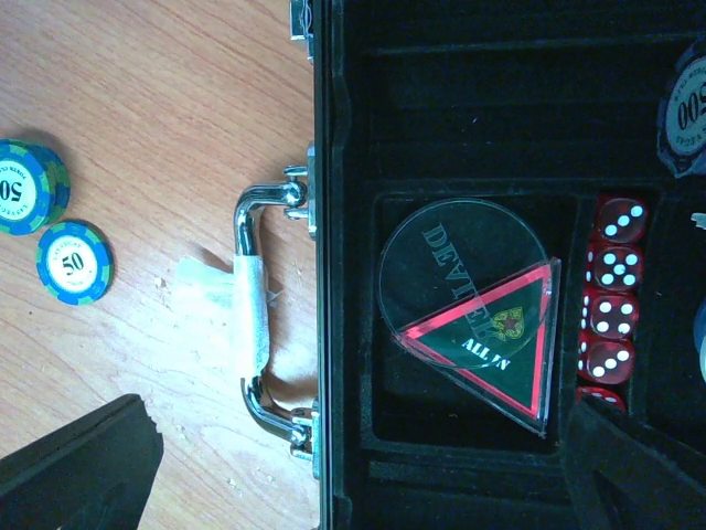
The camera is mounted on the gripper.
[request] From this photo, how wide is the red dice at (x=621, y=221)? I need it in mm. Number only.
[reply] 16
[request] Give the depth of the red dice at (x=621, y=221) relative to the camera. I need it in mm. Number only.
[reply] 142
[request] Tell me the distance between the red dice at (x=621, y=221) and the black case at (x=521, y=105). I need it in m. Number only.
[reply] 0.053
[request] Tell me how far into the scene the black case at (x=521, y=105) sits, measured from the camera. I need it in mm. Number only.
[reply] 155
